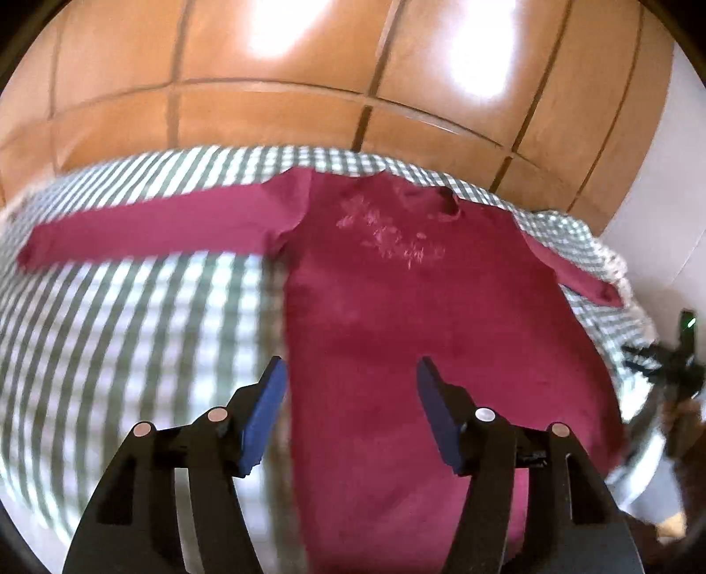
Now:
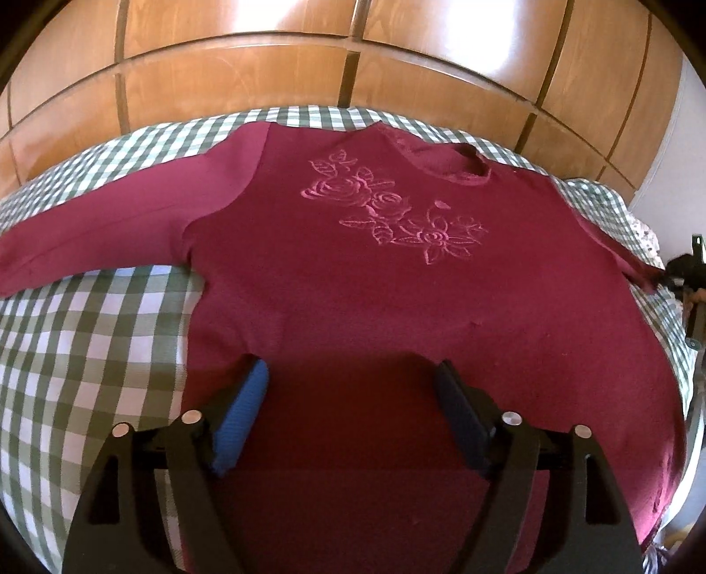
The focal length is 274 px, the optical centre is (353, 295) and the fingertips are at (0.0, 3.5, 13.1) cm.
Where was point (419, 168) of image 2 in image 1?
[409, 210]
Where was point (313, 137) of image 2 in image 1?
[338, 182]
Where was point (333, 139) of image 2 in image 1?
[351, 184]
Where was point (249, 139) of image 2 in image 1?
[299, 181]
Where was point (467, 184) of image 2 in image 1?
[441, 221]
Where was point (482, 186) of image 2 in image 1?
[453, 222]
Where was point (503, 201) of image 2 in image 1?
[469, 233]
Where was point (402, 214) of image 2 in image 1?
[396, 240]
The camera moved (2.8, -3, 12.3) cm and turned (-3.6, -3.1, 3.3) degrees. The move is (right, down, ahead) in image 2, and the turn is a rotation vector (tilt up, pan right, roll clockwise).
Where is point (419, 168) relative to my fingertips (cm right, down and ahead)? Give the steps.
Match in image 1: (409, 210)
Lens distortion: too large to triangulate
Depth ≈ 22.1 cm
Right of the camera ≈ 6.0 cm
Down from the camera ≈ -11.4 cm
From the fingertips = (right, down, depth) - fingertips = (6.0, -11.4, 22.1) - (0.0, 3.5, 13.1) = (6.0, -14.9, 9.0) cm
Between the fingers? no
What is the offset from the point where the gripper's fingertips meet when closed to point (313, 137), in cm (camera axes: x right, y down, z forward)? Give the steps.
Match in image 1: (338, 182)
Lens distortion: too large to triangulate
Depth ≈ 22.4 cm
Right of the camera ≈ -3.7 cm
Down from the camera ≈ -14.9 cm
From the fingertips = (right, down, depth) - fingertips = (-3.7, -14.9, 22.4) - (0.0, 3.5, 13.1) = (-3.7, -18.4, 9.3) cm
Between the fingers? no
